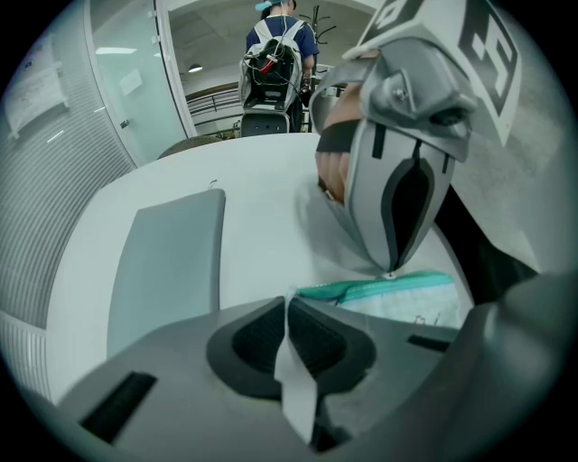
For the log: distance between point (228, 273) and point (233, 213), in inches? 2.9
the depth at point (228, 273), in inches? 4.4
What's the camera's distance to point (228, 287), in inches? 4.2
Need depth of point (334, 298) from the camera. [inches] 4.1
Give me the range from the camera to point (334, 135). [inches] 3.7
farther from camera: point (233, 213) or point (199, 234)? point (233, 213)
Range to point (231, 152), in inches? 9.8
